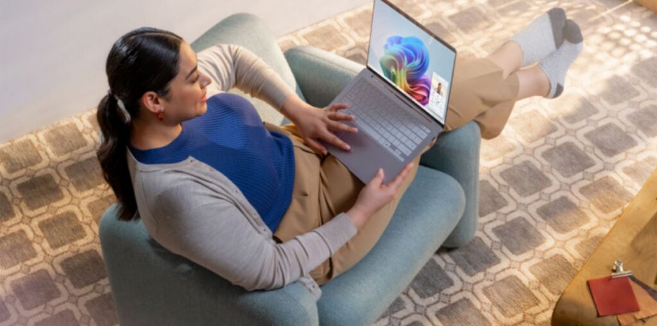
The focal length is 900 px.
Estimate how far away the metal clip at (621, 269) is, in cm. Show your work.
Endpoints: (611, 274), (632, 274)
True size ≈ 5.2 cm
Size in pixels = 632 - 611 = 21 px
Distance from the camera = focal length * true size / size in pixels = 900 * 5.2 / 21 = 222.9 cm
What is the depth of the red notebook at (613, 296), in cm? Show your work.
Endpoints: (592, 299), (633, 291)
True size ≈ 10.0 cm
Size in pixels = sqrt((633 - 592)^2 + (299 - 291)^2) = 42 px
Distance from the camera = focal length * true size / size in pixels = 900 * 10.0 / 42 = 214.3 cm
